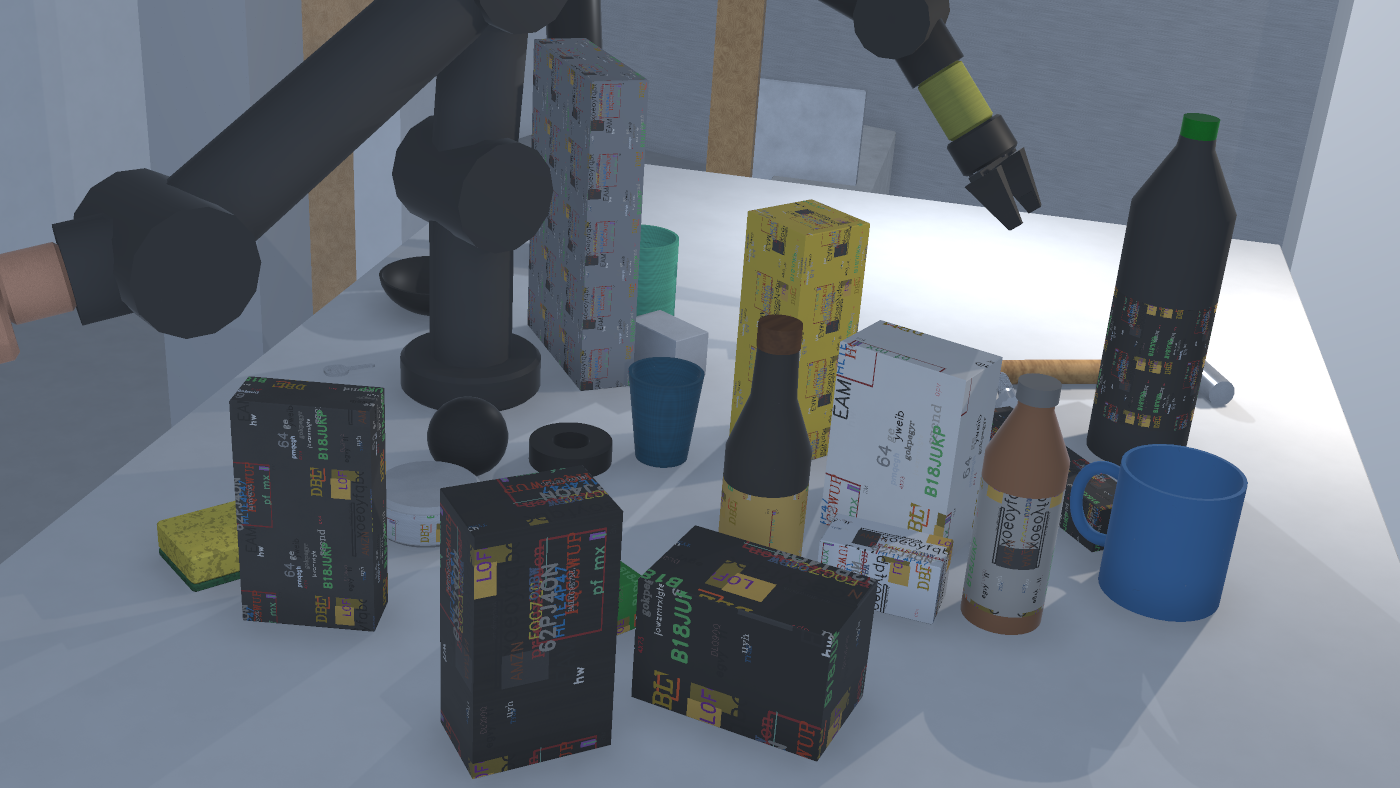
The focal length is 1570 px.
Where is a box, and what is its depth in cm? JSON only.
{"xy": [669, 338], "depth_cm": 149.2}
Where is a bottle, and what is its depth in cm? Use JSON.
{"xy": [769, 447], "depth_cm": 105.5}
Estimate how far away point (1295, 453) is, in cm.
146.0
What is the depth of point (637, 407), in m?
1.328
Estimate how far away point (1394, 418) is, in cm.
273.6
